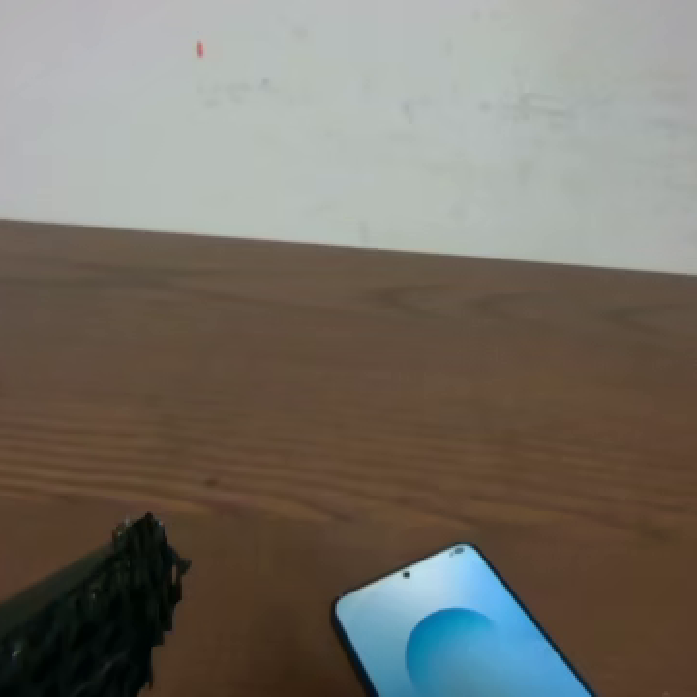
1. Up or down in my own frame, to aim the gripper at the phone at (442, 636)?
Down.
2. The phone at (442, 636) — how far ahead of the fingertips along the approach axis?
108 mm.
